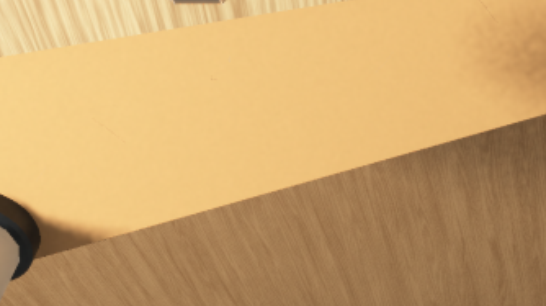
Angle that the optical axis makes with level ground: 57 deg
